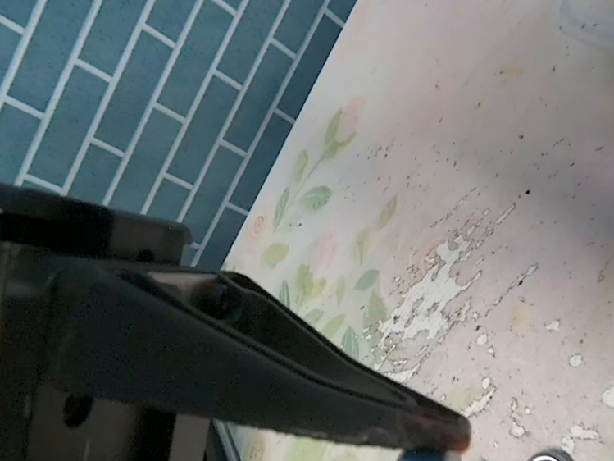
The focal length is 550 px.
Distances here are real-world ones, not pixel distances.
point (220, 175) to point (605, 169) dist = 19.7 in
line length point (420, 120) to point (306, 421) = 15.0 in
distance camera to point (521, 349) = 11.6 in
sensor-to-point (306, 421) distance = 4.0 in
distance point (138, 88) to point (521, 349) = 19.9 in
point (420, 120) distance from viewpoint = 17.8 in
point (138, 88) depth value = 25.6 in
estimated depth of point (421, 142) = 17.4 in
